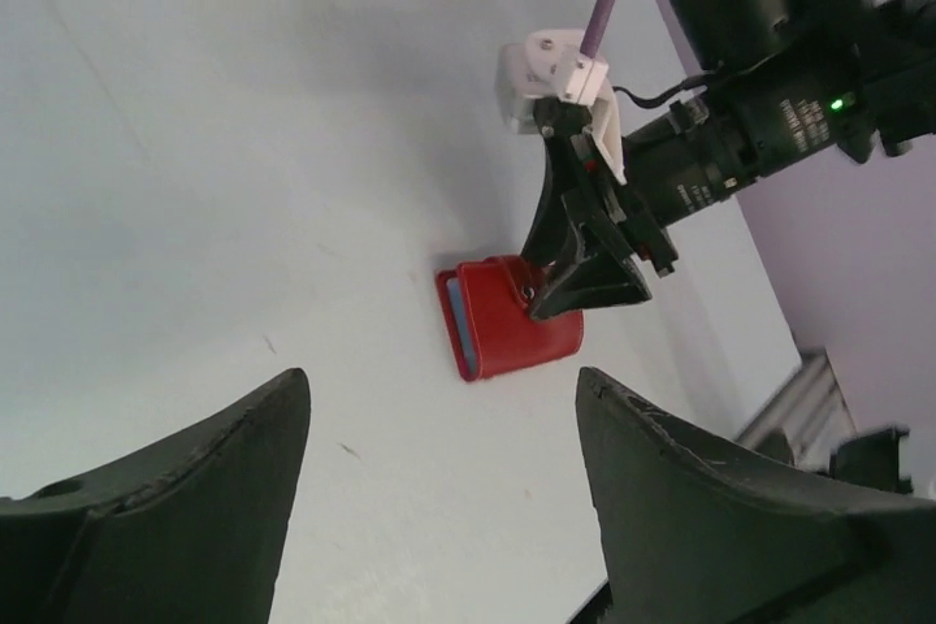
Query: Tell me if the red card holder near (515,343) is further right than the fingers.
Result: yes
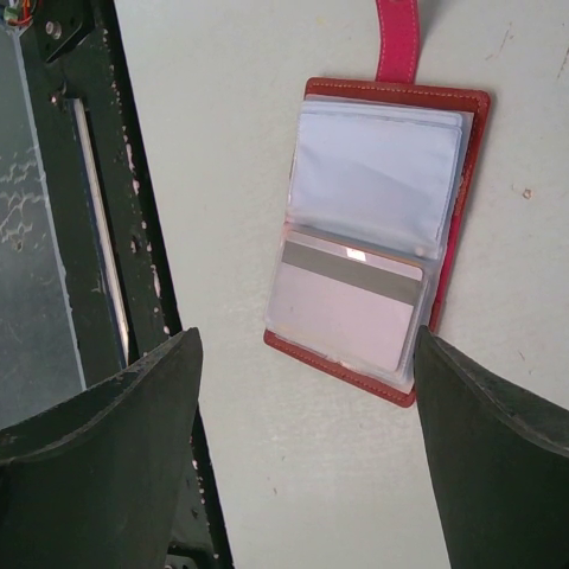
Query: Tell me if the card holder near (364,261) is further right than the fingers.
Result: yes
